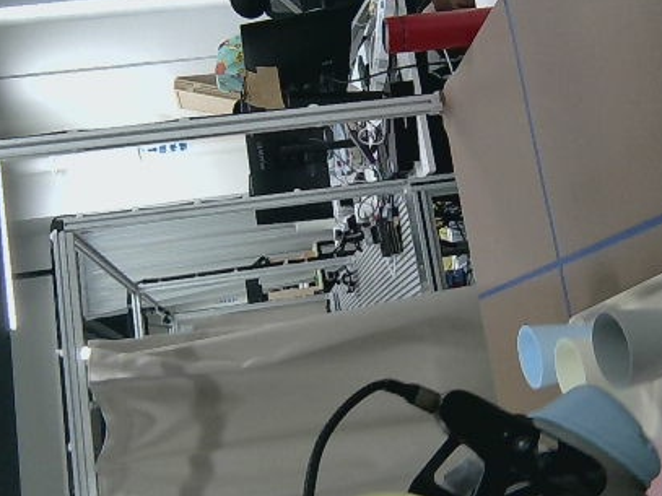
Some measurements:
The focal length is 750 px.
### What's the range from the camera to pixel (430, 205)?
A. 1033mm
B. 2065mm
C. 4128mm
B

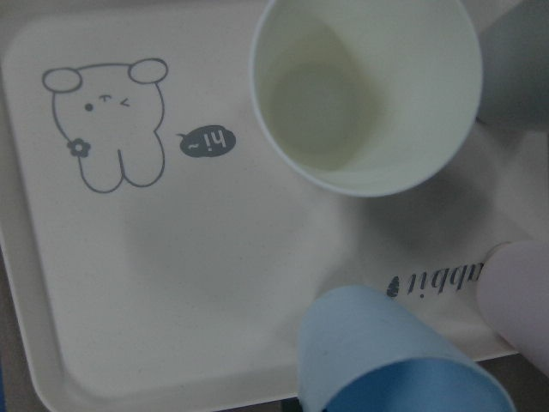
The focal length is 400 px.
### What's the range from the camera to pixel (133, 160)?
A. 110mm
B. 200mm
B

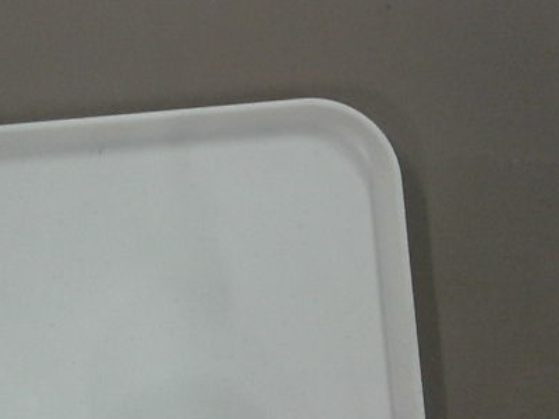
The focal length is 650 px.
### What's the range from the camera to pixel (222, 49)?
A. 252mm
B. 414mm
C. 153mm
A

